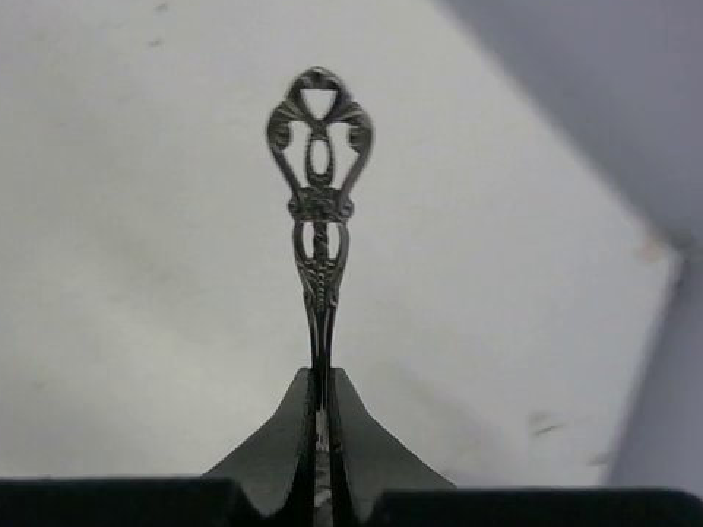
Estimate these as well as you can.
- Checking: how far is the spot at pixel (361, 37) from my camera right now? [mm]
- 470 mm
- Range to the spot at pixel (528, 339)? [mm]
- 523 mm
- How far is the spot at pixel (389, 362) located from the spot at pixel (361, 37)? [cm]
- 26.1 cm
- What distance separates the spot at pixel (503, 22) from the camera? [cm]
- 54.4 cm
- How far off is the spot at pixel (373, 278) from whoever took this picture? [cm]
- 44.8 cm
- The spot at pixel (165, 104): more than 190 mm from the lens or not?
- yes
